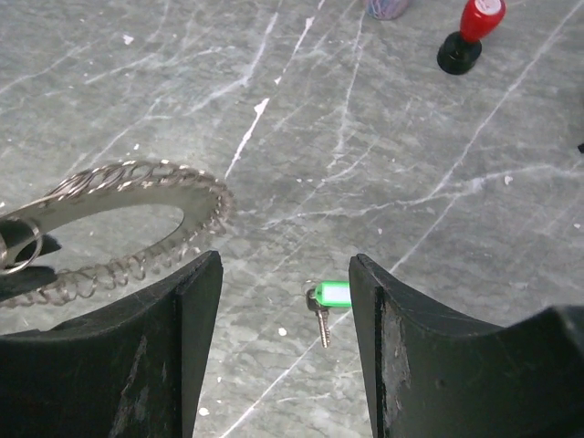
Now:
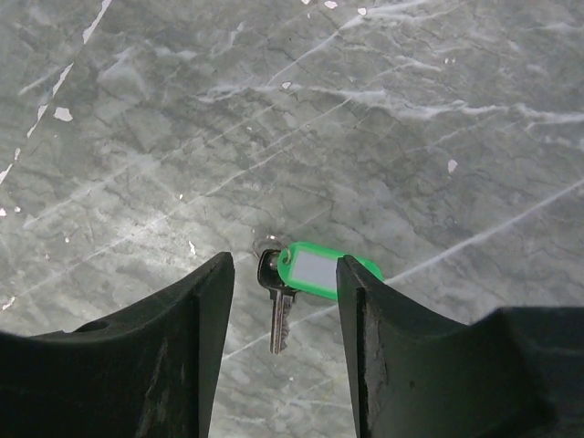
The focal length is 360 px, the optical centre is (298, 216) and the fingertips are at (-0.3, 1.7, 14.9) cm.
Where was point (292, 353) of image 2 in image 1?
[334, 345]
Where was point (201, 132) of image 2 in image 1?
[265, 243]
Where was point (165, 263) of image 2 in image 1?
[257, 312]
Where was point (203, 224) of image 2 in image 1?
[273, 286]
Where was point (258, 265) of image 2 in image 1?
[305, 300]
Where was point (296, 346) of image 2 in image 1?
[335, 340]
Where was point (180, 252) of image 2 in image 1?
[264, 304]
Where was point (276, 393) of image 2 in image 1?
[332, 373]
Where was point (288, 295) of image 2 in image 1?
[325, 311]
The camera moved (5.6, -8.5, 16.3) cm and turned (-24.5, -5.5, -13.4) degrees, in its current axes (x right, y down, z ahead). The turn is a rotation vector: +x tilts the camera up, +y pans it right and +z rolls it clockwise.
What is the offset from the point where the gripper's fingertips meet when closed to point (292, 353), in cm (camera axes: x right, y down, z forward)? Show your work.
In image 1: (334, 345)
Lens distortion: small
With the camera's turn undone = (334, 345) rotated by (24.5, 5.5, 13.4) degrees = (354, 196)
Parallax in y = 196 - 353 = -157 px
Pixels from centre = 196 - 216 = -20 px
Depth = (focal length * move down - pixels from centre * move ahead) / parallax = (360 * (-8.5) - (-20) * 16.3) / (-157) = (-3060 - (-326)) / (-157) = -2734 / (-157) = 17.4 cm
Right of the camera = (x - centre x) * depth / focal length = (292 - 298) * 17.4 / 360 = -0.3 cm
Down from the camera = (y - centre y) * depth / focal length = (353 - 216) * 17.4 / 360 = 6.6 cm
Offset = (right, down, depth) - fingertips = (-0.3, 6.6, 17.4) - (-0.3, 1.7, 14.9) = (0.0, 4.9, 2.5) cm
Would the fingertips close on that exact spot? no
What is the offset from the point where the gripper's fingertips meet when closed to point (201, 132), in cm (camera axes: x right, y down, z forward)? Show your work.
In image 1: (265, 243)
Lens distortion: small
With the camera's turn undone = (265, 243) rotated by (24.5, 5.5, 13.4) degrees = (312, 80)
Parallax in x = 312 - 201 = 111 px
Pixels from centre = 312 - 298 = 14 px
Depth = (focal length * move right - pixels from centre * move ahead) / parallax = (360 * 5.6 - 14 * 16.3) / 111 = (2016 - 228.2) / 111 = 1787.8 / 111 = 16.1 cm
Right of the camera = (x - centre x) * depth / focal length = (201 - 298) * 16.1 / 360 = -4.3 cm
Down from the camera = (y - centre y) * depth / focal length = (132 - 216) * 16.1 / 360 = -3.8 cm
Offset = (right, down, depth) - fingertips = (-4.3, -3.8, 16.1) - (-0.3, 1.7, 14.9) = (-4.0, -5.5, 1.2) cm
Would the fingertips close on that exact spot? no
